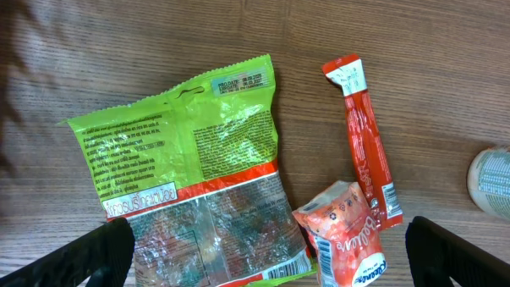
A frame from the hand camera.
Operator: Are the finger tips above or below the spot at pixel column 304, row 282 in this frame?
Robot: Above.
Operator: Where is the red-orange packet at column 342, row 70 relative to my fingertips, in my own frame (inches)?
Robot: Right by 2.3 inches, up by 0.8 inches and forward by 5.9 inches.
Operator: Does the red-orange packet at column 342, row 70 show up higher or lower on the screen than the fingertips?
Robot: Higher.
